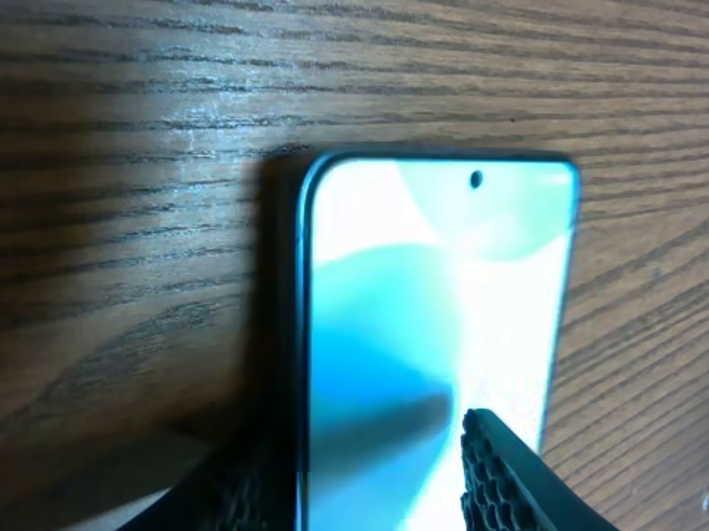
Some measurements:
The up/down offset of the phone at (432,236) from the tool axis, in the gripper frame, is 3.6 centimetres up.
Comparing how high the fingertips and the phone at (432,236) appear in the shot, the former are lower.
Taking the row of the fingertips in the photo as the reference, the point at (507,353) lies above it.
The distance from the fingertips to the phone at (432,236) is 4.2 centimetres.
